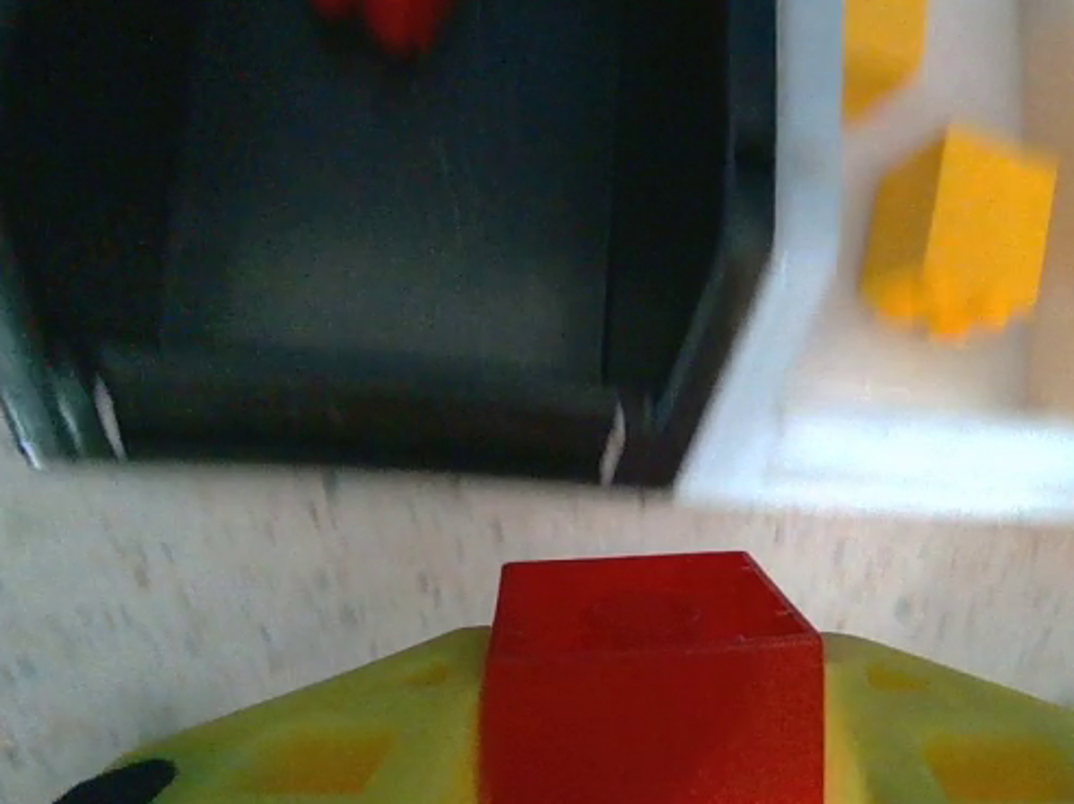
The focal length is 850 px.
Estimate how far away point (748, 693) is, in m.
0.079
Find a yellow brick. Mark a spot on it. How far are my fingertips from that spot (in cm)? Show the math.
Where the fingertips would meet: at (656, 678), depth ≈ 9.3 cm
Yellow brick: at (957, 242), depth ≈ 19.9 cm
Ahead = object depth - fingertip depth = 19.9 - 9.3 = 10.6 cm
Right of the fingertips ≈ 7.2 cm
Down from the fingertips ≈ -6.3 cm
Straight-line distance = √(ahead² + right² + down²) = √(10.6² + 7.2² + (-6.3)²) = 14.3 cm
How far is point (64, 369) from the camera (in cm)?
13.6
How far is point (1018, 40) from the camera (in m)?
0.252
